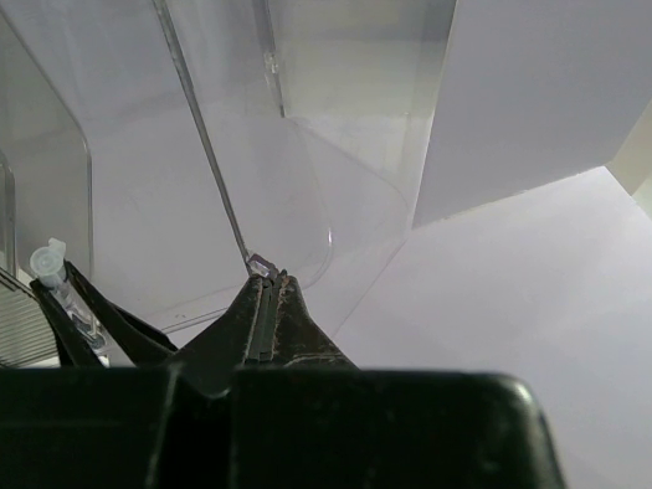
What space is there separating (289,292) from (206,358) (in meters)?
0.045

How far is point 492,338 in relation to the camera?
775mm

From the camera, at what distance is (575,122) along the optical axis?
74.6 cm

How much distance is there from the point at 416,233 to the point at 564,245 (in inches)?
9.57

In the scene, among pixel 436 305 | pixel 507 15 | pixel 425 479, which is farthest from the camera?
pixel 436 305

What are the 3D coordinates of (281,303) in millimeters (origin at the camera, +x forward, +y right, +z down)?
(116, -11, 14)

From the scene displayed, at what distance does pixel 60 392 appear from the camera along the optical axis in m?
0.033

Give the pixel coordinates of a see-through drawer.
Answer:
[195,114]

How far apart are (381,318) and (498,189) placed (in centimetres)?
29.7

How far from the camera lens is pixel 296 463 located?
0.102ft

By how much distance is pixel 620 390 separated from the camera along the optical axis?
72.4 centimetres

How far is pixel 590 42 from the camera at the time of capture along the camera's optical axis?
0.603m

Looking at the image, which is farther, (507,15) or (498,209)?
(498,209)

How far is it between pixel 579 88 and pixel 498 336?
1.233ft

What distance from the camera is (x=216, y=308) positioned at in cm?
82.6

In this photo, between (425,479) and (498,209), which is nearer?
(425,479)

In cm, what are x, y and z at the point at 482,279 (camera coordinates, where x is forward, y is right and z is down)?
(82.1, 25.6, 5.8)

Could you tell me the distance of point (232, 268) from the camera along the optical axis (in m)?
0.750
